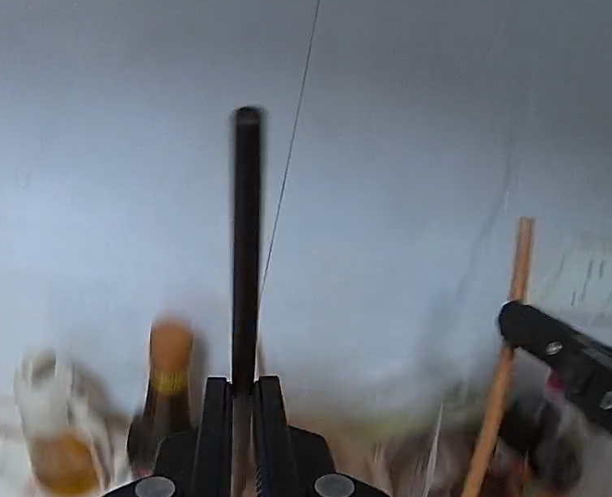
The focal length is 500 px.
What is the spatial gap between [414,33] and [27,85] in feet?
0.843

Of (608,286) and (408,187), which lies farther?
(608,286)

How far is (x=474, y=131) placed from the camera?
342 mm

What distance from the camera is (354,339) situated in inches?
17.45

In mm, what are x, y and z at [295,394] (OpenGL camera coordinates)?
(-8, -144, -475)

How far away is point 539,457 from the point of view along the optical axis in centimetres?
40.7

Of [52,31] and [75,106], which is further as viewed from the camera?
[75,106]

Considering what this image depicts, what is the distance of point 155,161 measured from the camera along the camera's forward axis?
0.326 m

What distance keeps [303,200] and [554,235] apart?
23.2cm

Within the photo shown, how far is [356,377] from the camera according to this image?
46.7 centimetres

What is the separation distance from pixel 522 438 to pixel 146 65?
18.16 inches

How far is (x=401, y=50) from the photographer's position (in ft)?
0.992

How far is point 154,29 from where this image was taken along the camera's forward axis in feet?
0.900

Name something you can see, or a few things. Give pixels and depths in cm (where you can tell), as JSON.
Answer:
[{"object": "wooden chopstick", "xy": [518, 270]}, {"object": "brown sauce bottle", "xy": [166, 400], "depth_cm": 37.3}, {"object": "black chopstick", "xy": [247, 238]}, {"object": "oil bottle", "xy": [57, 432], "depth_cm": 36.1}]

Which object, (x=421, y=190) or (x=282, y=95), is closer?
(x=282, y=95)

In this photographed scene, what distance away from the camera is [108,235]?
1.162 ft

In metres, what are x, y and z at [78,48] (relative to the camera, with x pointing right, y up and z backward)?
(-0.141, 0.129, -0.273)

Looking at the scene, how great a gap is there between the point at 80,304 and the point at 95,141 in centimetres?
15.3
